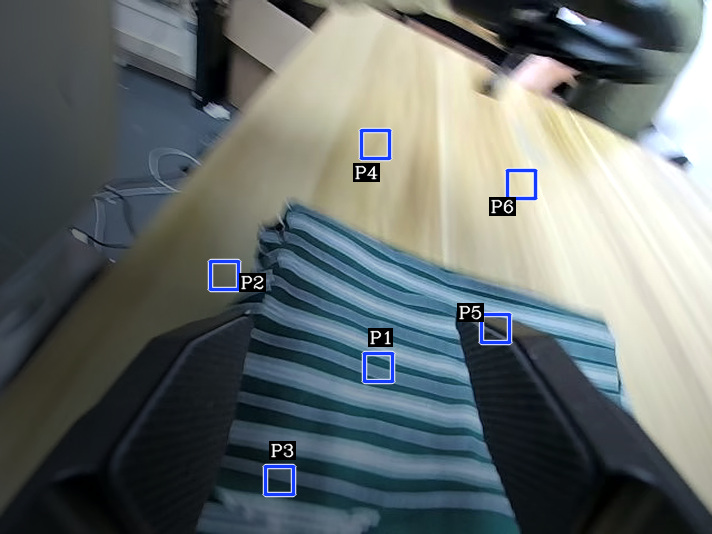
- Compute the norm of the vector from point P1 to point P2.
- About 11.5 centimeters
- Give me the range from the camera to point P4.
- About 39.7 centimeters
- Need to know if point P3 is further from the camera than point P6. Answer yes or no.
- No
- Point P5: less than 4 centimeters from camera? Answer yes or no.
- No
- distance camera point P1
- About 20.7 centimeters
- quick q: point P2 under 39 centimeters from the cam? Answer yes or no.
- Yes
